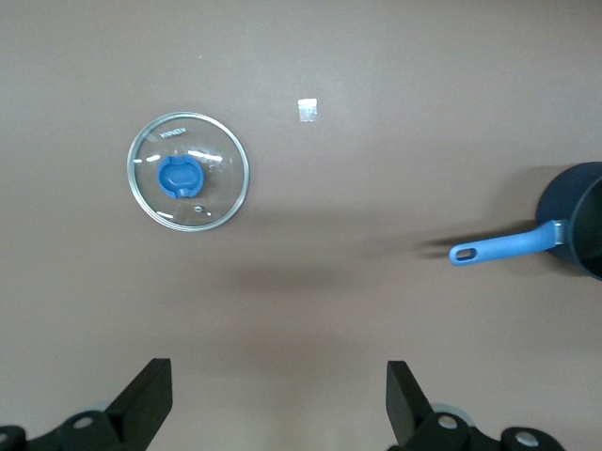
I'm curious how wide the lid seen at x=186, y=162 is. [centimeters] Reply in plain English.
The lid seen at x=186, y=162 measures 17.1cm across.
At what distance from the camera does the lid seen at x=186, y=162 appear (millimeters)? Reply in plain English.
In camera coordinates, the lid seen at x=186, y=162 has a depth of 473mm.
